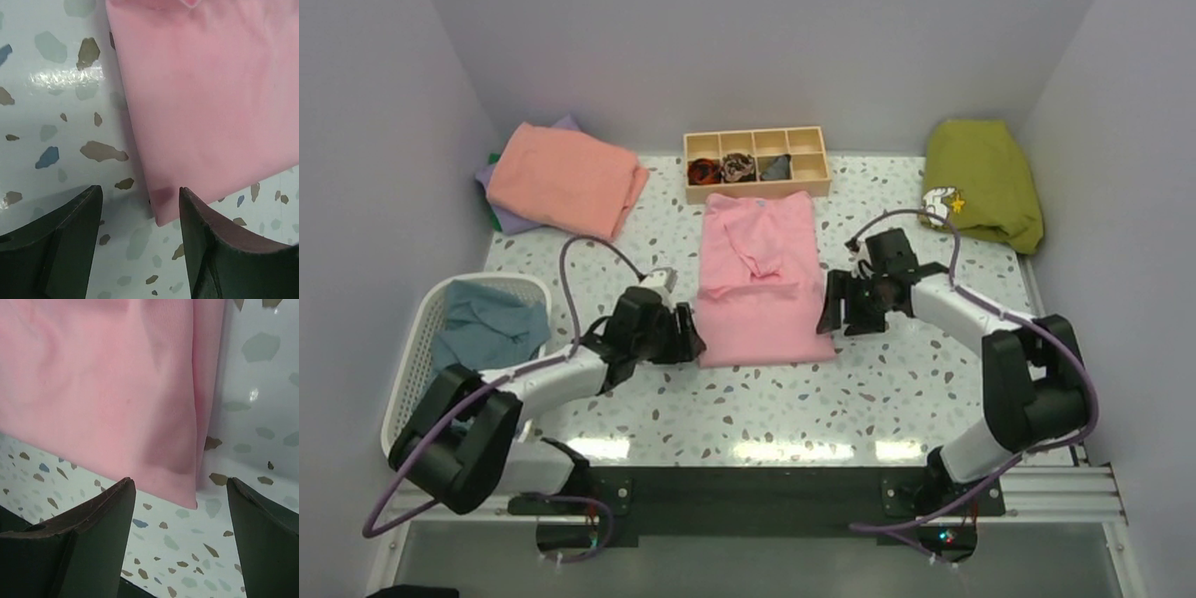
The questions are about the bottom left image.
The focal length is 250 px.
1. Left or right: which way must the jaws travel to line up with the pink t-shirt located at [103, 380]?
left
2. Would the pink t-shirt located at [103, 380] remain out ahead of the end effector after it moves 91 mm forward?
No.
